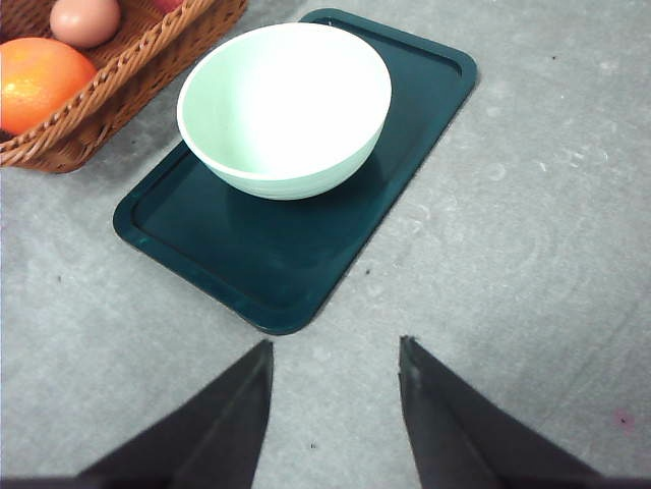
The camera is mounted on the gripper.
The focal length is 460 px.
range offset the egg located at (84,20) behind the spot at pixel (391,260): 88 millimetres
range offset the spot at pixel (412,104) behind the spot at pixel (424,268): 62 millimetres
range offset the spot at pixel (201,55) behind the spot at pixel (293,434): 154 millimetres
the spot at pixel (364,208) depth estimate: 313 millimetres
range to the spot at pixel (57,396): 272 millimetres
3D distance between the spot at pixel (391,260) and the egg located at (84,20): 326 millimetres
